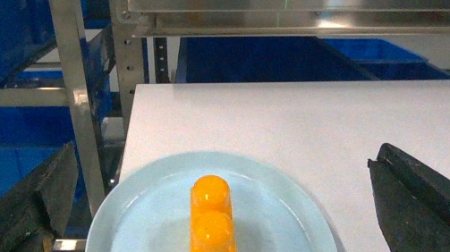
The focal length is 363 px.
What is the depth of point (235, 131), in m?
0.404
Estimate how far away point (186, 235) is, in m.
0.288
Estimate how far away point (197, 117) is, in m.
0.428
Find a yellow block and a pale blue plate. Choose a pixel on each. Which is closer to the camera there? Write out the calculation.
Yellow block: at (212, 235), depth: about 22.7 cm
Pale blue plate: at (139, 235), depth: about 28.7 cm
Compare the depths: 22.7 < 28.7
Closer to the camera: yellow block
